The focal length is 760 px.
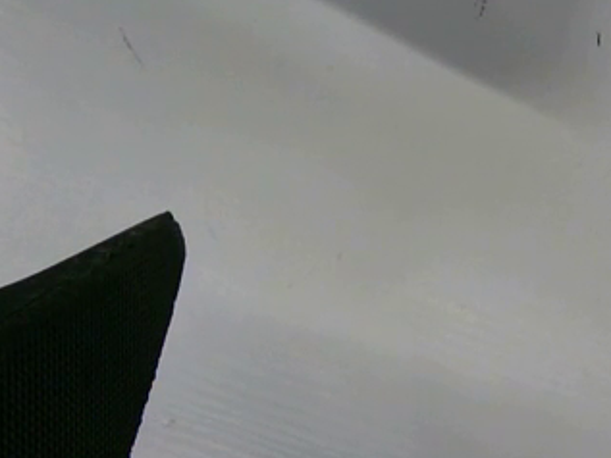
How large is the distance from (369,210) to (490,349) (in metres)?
0.085

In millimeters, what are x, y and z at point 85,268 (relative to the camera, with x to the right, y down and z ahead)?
(-33, 6, 122)

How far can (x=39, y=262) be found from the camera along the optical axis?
28.5 cm

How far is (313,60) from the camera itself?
1.033 ft

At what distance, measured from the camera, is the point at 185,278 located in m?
0.300

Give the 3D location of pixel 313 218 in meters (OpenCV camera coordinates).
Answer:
(0.004, -0.005, 0.315)

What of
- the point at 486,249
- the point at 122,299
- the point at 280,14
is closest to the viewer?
the point at 122,299

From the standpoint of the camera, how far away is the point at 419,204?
1.078ft

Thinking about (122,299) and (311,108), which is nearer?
(122,299)

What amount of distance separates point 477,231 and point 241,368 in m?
0.117

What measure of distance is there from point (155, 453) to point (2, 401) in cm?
20.8

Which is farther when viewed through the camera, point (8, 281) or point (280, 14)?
point (280, 14)

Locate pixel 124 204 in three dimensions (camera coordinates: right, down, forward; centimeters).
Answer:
(-6.6, -1.0, 29.4)

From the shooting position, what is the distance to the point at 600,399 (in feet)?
1.164

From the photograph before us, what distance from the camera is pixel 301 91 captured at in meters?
0.313

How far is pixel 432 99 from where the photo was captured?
33.1 cm

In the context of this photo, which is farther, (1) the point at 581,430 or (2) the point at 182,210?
(1) the point at 581,430

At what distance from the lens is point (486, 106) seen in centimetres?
33.9

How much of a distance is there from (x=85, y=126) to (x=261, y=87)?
0.067 m

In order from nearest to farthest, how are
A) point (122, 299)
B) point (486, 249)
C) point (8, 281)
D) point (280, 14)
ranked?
point (122, 299) < point (8, 281) < point (280, 14) < point (486, 249)

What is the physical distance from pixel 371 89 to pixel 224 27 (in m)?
0.066

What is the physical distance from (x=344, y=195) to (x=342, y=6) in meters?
0.081

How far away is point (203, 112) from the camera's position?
0.302m
